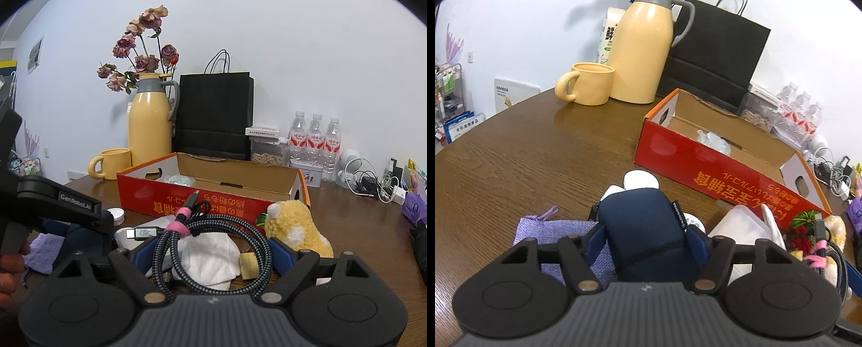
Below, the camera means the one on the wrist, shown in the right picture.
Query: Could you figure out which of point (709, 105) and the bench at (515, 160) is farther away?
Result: point (709, 105)
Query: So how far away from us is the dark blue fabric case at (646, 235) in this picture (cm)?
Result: approx. 14.2 centimetres
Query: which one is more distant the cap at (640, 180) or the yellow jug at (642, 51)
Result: the yellow jug
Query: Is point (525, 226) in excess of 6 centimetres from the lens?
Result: yes
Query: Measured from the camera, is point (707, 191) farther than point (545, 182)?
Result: yes
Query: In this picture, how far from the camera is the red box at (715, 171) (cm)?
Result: approx. 24.1 centimetres
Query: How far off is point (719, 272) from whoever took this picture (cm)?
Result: approx. 6.7 centimetres
